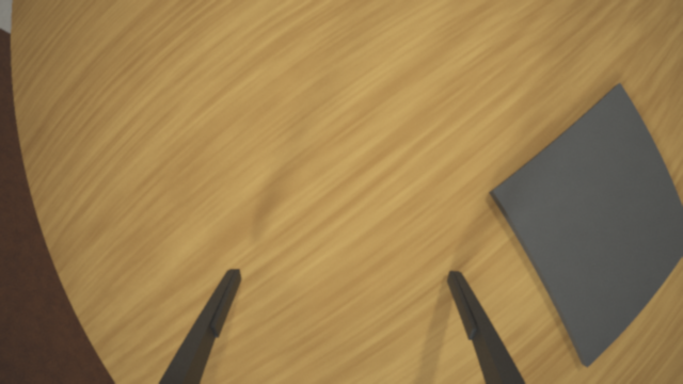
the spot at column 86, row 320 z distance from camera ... 11.4 cm.
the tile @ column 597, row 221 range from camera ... 9.6 cm.
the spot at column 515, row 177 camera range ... 10.1 cm.
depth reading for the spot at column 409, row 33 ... 11.4 cm.
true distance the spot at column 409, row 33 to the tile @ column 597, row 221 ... 10.2 cm.
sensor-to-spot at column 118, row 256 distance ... 11.5 cm.
